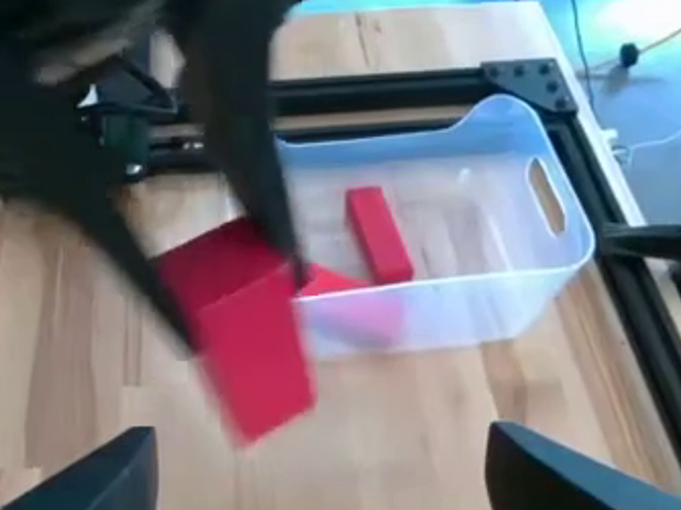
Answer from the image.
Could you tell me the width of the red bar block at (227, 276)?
The red bar block at (227, 276): about 2.8 centimeters.
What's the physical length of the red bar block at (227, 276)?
6.1 centimeters end to end.
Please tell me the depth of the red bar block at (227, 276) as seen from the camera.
17.3 centimeters from the camera.
